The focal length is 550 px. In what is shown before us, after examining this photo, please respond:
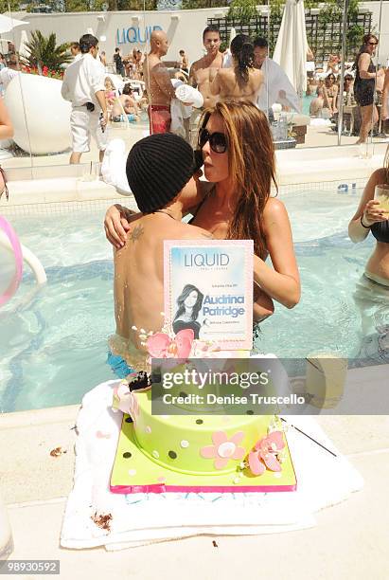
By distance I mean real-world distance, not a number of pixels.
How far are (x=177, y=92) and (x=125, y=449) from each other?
5701mm

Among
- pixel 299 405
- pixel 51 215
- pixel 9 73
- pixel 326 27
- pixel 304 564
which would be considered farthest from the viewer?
pixel 326 27

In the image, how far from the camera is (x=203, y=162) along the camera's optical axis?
217cm

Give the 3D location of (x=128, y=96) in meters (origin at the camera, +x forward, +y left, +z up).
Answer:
(11.50, 1.38, 4.03)

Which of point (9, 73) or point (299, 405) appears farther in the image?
point (9, 73)

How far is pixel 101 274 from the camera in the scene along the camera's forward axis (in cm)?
484

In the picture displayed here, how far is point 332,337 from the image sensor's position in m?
3.83

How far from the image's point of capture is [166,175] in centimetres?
185

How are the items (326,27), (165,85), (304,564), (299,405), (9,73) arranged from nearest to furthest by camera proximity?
(304,564) → (299,405) → (165,85) → (9,73) → (326,27)

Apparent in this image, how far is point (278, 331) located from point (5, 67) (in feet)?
22.3

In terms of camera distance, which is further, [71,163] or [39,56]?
[39,56]

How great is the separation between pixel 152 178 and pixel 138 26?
8294mm

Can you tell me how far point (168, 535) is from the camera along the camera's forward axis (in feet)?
4.73

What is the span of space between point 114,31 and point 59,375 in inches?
287

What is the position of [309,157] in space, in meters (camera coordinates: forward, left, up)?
(7.25, -1.52, 1.73)

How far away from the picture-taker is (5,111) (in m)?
3.37

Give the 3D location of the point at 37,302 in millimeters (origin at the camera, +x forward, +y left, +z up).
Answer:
(4367, 1242, -101)

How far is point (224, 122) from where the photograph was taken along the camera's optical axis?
2.01 m

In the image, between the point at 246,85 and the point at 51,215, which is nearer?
the point at 51,215

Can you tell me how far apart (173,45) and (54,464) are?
8.65m

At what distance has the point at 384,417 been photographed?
6.29ft

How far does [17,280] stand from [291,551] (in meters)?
1.01

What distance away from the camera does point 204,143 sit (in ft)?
6.94
